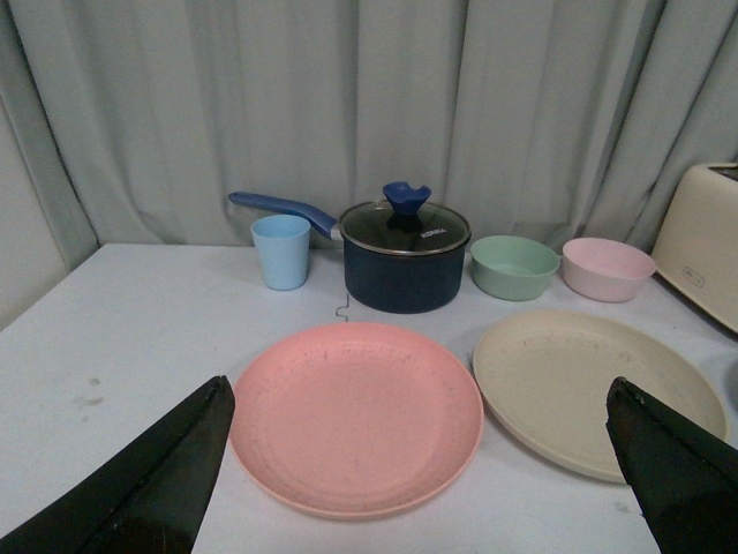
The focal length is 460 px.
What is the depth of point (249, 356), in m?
0.509
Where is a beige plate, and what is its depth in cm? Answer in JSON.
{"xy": [547, 366], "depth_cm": 48.6}
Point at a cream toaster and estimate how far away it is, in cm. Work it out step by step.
Position in the image: (695, 251)
Edges: (694, 166), (694, 302)
Apparent size = 302 - 166 = 136 px
Physical size: about 18.1 cm
Distance = focal length * physical size / apparent size = 460 * 18.1 / 136 = 61.2 cm
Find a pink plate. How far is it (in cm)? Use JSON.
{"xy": [360, 416], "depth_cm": 42.9}
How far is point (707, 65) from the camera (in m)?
0.550
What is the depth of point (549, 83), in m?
0.569
